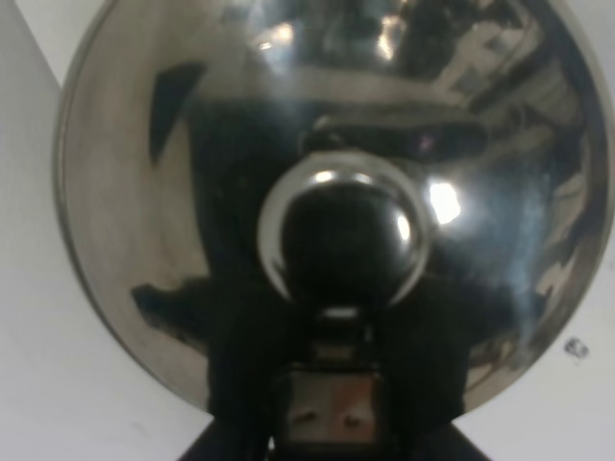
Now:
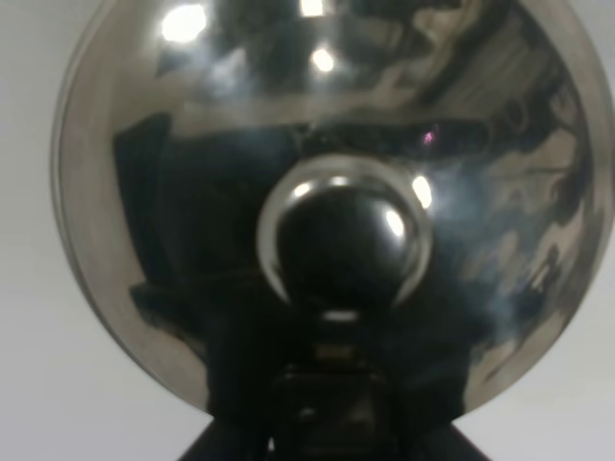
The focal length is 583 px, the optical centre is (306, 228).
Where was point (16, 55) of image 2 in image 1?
out of view
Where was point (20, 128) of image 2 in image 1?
out of view
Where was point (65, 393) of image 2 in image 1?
out of view
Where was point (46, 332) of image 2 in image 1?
out of view
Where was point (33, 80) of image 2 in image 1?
out of view
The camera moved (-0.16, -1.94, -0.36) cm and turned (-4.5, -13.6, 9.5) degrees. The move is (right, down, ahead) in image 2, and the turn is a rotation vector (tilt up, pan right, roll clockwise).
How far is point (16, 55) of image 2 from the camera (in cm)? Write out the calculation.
Same point in image 1: out of view, so can't triangulate
Depth by eye ~ 26.1 cm
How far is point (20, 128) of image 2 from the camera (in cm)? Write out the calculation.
Same point in image 1: out of view, so can't triangulate
Depth by eye ~ 26.4 cm
